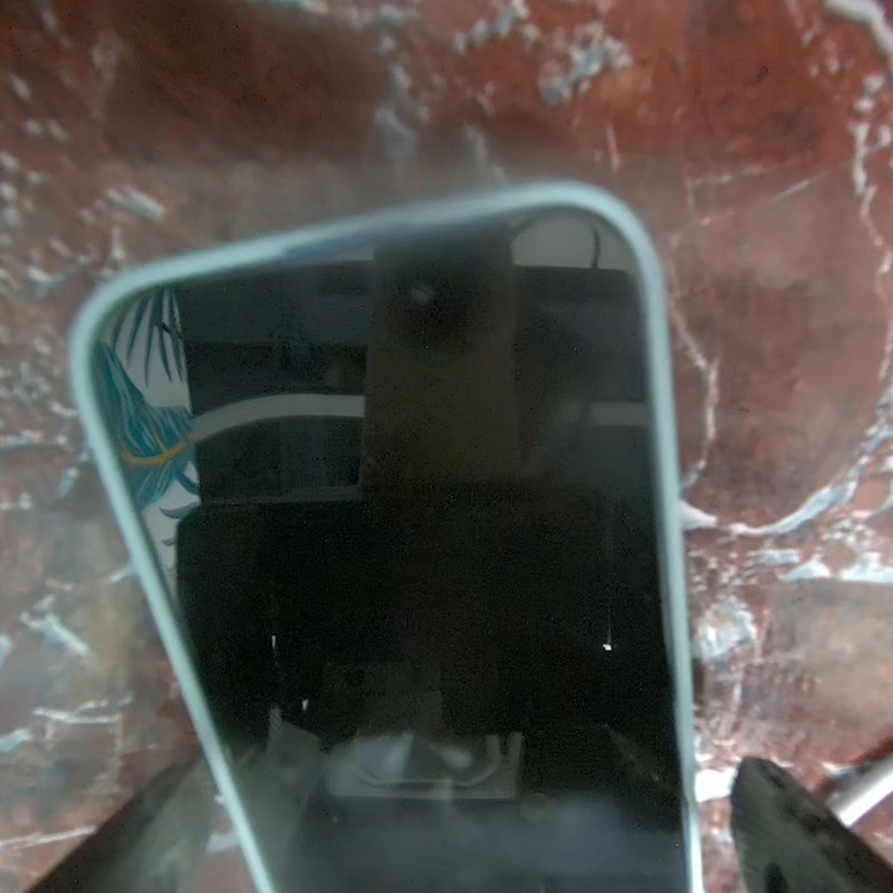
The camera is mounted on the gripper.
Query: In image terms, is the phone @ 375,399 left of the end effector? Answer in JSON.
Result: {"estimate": true}
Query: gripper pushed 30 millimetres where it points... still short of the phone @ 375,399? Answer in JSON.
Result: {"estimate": false}
